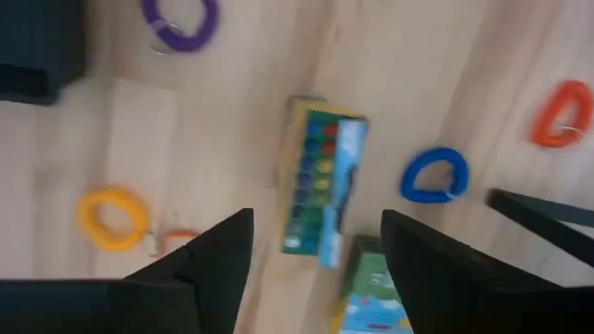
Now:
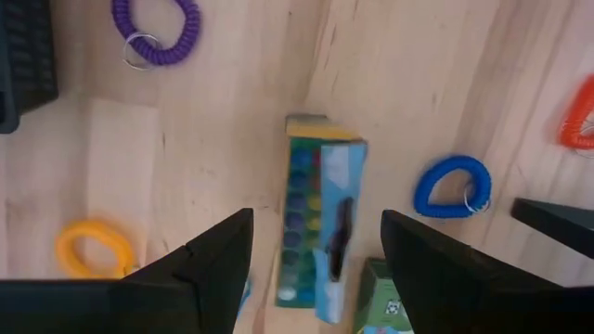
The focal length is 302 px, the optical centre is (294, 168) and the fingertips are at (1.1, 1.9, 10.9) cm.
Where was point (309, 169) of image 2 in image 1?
[321, 138]
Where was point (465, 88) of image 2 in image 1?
[451, 88]
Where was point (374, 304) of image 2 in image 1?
[359, 275]
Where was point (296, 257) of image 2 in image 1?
[302, 211]
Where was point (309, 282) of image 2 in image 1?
[313, 233]
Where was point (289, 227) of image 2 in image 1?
[300, 185]
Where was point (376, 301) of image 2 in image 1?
[361, 273]
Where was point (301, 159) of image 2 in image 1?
[314, 128]
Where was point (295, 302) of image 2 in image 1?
[299, 250]
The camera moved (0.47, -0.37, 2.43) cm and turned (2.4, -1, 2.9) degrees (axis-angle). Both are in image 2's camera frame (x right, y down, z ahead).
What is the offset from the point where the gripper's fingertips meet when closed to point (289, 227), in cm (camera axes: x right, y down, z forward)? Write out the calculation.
Match in image 1: (300, 185)
Lens distortion: too large to triangulate
Estimated depth ~ 11.7 cm
Right of the camera = (x - centre x) * depth / focal length = (289 - 294) * 11.7 / 302 = -0.2 cm
Down from the camera = (y - centre y) * depth / focal length = (227 - 168) * 11.7 / 302 = 2.3 cm
From the fingertips = (right, down, depth) - fingertips = (-0.2, 2.3, 11.7) - (1.1, 1.9, 10.9) = (-1.3, 0.4, 0.8) cm
Between the fingers? maybe
